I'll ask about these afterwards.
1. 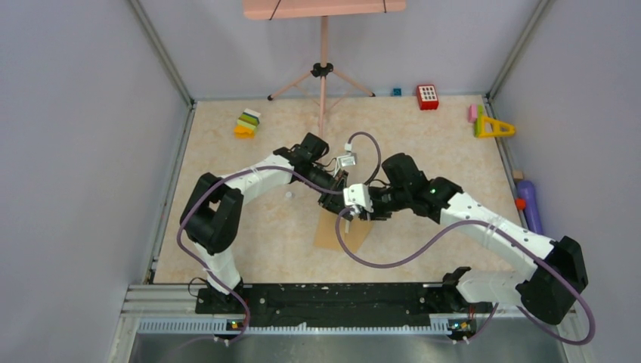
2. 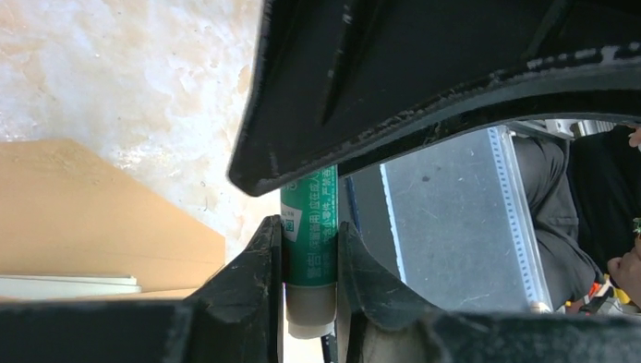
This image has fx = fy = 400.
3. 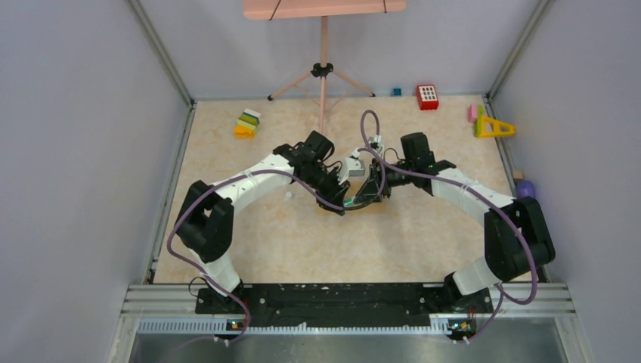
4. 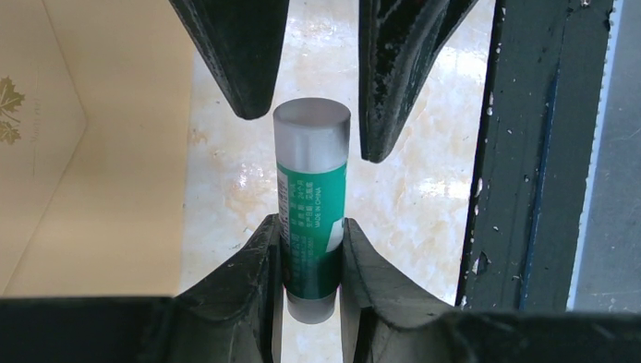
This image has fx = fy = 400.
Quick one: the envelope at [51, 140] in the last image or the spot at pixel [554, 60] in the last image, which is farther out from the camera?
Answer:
the spot at pixel [554, 60] in the last image
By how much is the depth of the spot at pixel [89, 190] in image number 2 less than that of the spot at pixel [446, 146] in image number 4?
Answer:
69mm
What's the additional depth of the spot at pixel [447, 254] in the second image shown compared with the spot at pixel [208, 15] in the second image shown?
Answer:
about 185mm
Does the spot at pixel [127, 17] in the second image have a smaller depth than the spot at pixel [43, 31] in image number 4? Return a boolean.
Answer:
false
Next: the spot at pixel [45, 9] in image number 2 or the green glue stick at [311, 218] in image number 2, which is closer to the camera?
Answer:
the green glue stick at [311, 218] in image number 2
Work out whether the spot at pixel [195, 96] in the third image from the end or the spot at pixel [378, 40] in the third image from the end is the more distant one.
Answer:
the spot at pixel [195, 96] in the third image from the end
